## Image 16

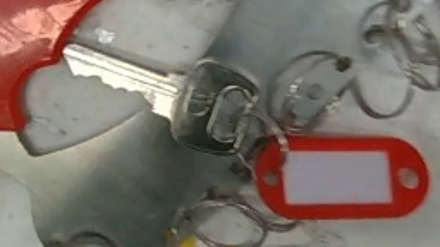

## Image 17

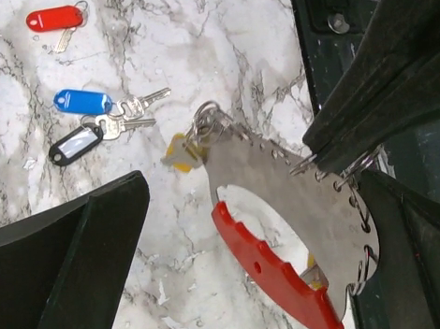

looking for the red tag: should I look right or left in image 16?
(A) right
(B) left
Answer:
A
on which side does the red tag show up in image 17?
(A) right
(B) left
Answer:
B
